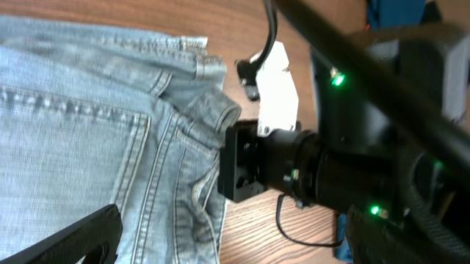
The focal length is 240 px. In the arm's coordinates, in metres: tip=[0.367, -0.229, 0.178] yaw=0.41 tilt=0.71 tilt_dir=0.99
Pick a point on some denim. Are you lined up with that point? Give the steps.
Denim: at (118, 111)
Spot straight below the gripper: (129, 150)
Offset right in the picture ≈ -0.009 m
Offset up in the picture ≈ 0.041 m
Picture right, in the arm's axes = (cos(yaw), sin(yaw)) = (cos(0.41), sin(0.41)) = (0.917, 0.399)
Picture up, in the arm's axes = (-sin(yaw), cos(yaw)) = (-0.399, 0.917)
Move = offset right × picture right + offset up × picture up = -0.009 × (0.917, 0.399) + 0.041 × (-0.399, 0.917) = (-0.025, 0.034) m
Target = tip + move = (0.367, -0.229) + (-0.025, 0.034) = (0.342, -0.195) m
Length of the move = √((-0.025)² + 0.034²) = 0.042 m
Lined up (within 0.02 m)? 0.042 ≥ 0.02, so no
